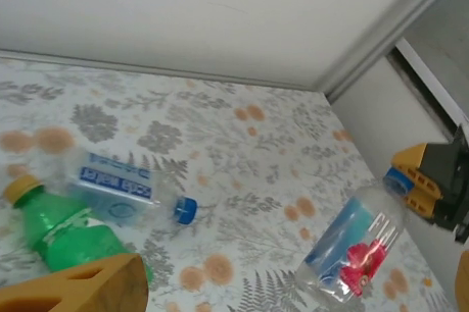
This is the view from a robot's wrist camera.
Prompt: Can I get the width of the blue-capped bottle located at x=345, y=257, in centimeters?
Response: 5.8

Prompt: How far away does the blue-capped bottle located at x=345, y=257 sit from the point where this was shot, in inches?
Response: 14.5

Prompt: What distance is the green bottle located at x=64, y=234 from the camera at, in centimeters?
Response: 36.2

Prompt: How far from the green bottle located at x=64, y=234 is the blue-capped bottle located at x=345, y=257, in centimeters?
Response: 25.7

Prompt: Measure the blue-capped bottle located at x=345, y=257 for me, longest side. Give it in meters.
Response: 0.158

